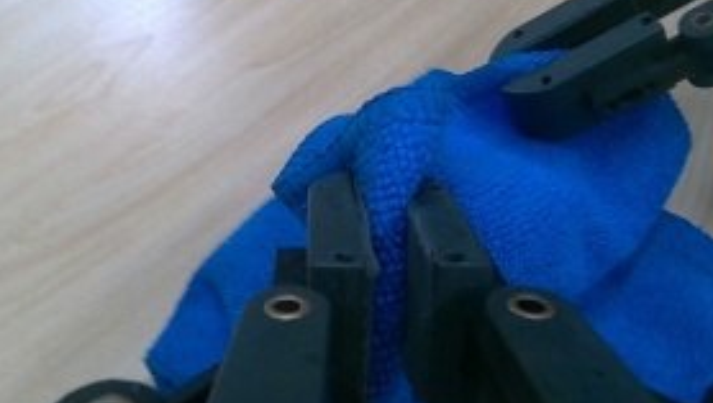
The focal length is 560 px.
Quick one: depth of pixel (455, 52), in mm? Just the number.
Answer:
261
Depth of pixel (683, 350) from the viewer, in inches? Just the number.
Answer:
7
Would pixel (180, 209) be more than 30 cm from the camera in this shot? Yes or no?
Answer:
no
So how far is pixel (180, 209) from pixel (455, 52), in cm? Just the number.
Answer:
15
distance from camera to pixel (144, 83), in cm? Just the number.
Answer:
23
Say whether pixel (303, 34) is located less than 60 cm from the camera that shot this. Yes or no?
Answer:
yes
